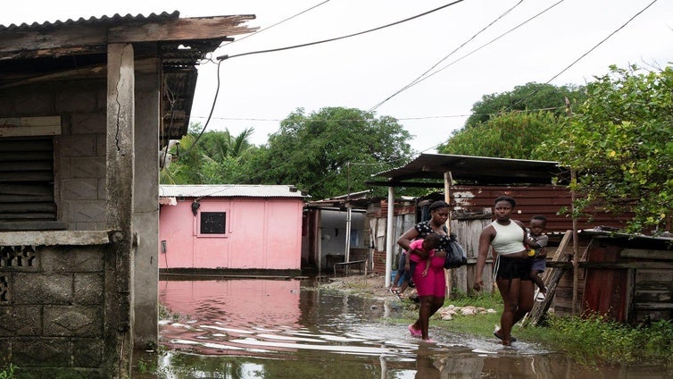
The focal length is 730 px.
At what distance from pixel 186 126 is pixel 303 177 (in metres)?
22.5

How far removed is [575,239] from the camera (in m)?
9.66

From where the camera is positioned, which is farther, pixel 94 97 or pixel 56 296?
pixel 94 97

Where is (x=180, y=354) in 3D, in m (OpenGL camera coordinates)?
(-1.62, -1.71, -7.58)

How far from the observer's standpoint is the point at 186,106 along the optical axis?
11.3 metres

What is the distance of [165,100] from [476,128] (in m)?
22.8

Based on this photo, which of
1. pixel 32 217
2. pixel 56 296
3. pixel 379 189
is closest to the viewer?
pixel 56 296

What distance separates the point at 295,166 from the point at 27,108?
26.6 meters

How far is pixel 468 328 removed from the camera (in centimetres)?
1021

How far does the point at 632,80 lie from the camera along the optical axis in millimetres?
8188

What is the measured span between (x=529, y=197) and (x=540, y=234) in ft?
13.7

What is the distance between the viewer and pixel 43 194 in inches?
340

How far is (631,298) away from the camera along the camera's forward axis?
9.44 metres

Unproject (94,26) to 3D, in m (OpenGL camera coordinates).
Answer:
(-2.12, 1.43, -6.39)

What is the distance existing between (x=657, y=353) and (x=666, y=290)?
1771 mm

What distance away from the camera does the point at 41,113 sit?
851cm

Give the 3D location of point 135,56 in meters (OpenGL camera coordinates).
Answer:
(-1.95, 1.29, -7.09)

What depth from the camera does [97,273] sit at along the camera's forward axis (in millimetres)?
6012

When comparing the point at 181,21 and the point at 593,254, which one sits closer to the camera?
the point at 181,21

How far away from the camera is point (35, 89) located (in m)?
8.52

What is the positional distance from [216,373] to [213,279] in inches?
699

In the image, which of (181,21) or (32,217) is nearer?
(181,21)

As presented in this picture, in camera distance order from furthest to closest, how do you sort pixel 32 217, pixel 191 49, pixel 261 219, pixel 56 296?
pixel 261 219 → pixel 32 217 → pixel 191 49 → pixel 56 296
